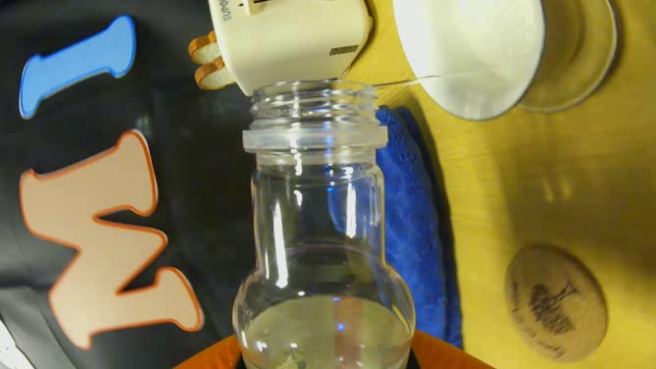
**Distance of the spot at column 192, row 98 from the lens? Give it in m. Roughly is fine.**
That's 0.50 m.

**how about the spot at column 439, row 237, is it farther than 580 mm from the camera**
Nope

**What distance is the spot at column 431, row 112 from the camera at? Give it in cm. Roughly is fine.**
Roughly 27 cm from the viewpoint.

